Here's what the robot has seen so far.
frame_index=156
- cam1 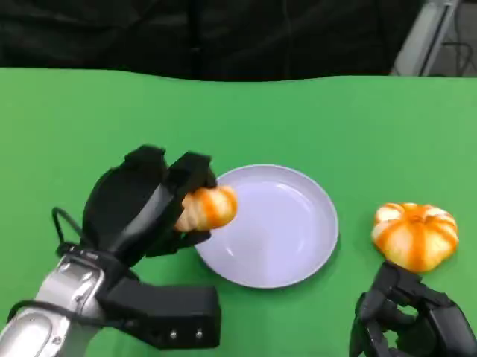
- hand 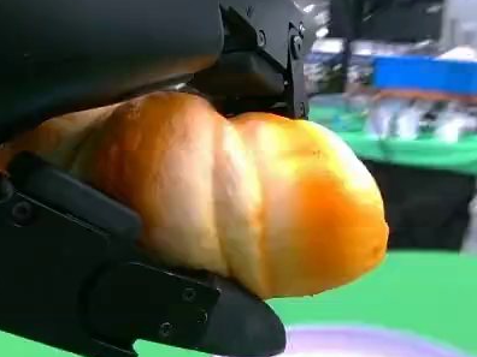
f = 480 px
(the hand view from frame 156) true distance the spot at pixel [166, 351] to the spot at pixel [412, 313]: 21.5 cm
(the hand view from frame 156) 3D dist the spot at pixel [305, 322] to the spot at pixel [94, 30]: 35.3 cm
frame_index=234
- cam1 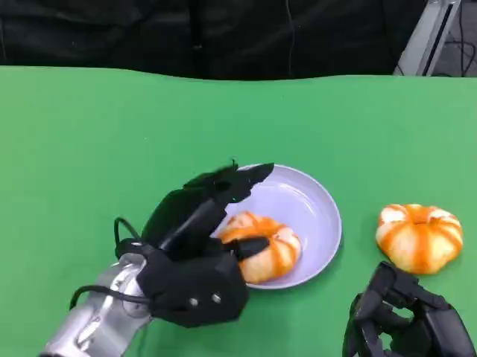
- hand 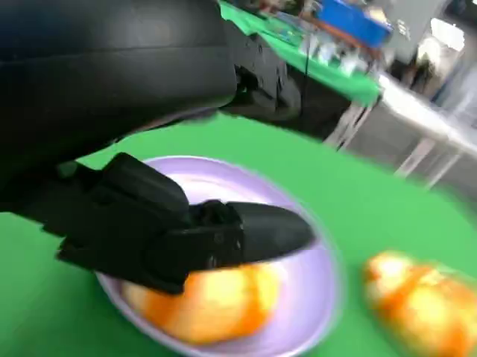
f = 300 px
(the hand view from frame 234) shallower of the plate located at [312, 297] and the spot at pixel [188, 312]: the spot at pixel [188, 312]
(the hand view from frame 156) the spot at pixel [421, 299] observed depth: 43.4 cm
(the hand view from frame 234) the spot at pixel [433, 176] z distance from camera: 219.6 cm
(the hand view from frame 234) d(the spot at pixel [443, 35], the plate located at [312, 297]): 510.9 cm
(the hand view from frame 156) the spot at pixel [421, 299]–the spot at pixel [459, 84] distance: 73.2 cm
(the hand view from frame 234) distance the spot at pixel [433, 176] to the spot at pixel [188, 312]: 251.1 cm
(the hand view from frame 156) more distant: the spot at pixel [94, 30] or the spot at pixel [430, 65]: the spot at pixel [430, 65]
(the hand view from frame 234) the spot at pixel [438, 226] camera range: 48.7 cm
